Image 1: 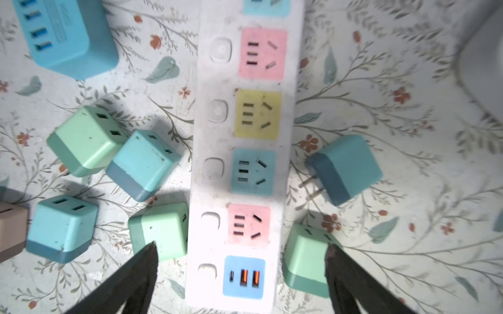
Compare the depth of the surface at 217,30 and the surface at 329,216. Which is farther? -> the surface at 329,216
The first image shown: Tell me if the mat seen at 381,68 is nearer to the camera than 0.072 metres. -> nope
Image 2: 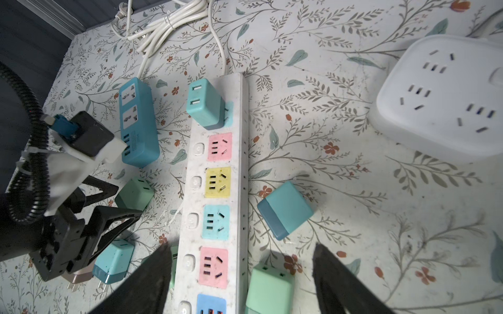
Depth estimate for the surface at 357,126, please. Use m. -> approx. 0.200 metres
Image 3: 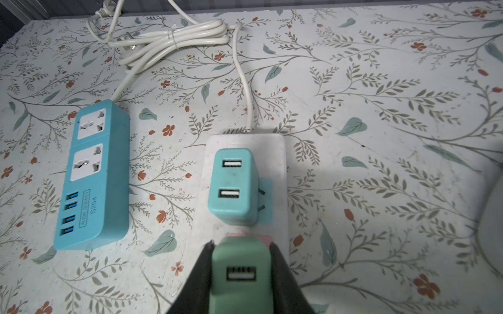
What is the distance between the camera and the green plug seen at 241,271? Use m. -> approx. 0.074 metres
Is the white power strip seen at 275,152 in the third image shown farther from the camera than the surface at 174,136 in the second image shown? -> nope
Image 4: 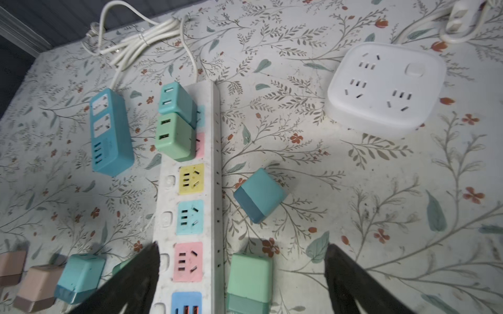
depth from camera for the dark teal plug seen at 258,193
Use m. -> approx. 0.192 metres
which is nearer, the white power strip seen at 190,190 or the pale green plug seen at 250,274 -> the pale green plug
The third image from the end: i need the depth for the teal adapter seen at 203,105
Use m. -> approx. 0.192 metres
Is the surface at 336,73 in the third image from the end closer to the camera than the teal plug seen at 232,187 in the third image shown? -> nope
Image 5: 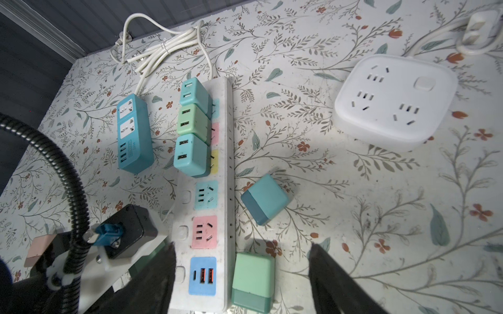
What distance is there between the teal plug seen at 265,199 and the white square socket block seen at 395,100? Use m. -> approx. 0.174 metres
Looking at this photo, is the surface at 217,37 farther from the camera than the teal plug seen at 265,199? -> yep
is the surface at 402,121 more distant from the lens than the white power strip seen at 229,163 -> nope
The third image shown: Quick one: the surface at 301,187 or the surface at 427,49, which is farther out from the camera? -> the surface at 427,49
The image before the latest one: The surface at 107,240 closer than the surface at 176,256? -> nope
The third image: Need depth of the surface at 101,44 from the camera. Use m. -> approx. 0.340 metres
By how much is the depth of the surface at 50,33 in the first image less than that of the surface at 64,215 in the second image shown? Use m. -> 0.041 metres
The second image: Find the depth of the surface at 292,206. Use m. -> approx. 0.178 metres
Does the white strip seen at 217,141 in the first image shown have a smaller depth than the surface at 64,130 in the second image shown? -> yep
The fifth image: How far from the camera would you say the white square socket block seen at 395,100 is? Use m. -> approx. 0.191 metres
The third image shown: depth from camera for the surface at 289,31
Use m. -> approx. 0.269 metres
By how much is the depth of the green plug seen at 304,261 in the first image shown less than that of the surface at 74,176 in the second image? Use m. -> 0.029 metres
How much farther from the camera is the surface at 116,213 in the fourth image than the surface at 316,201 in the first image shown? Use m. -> 0.100 metres
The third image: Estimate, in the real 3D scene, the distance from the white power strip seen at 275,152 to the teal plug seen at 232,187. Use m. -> approx. 0.068 metres
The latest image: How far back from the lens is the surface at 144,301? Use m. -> approx. 0.067 metres
